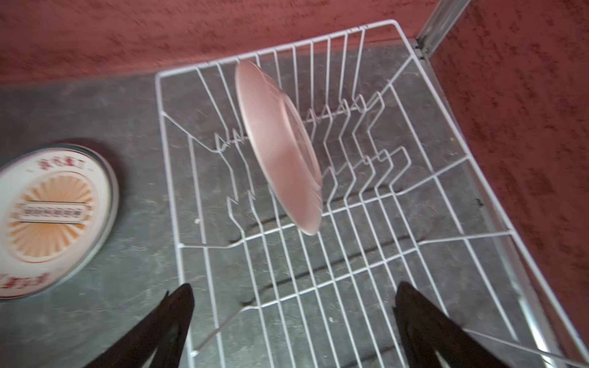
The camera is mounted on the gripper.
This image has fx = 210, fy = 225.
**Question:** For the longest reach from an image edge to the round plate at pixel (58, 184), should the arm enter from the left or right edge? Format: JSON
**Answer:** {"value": "right"}

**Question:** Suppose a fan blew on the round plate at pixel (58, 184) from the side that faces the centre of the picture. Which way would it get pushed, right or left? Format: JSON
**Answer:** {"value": "left"}

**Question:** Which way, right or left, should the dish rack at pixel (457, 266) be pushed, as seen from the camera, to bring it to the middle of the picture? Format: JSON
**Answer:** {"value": "left"}

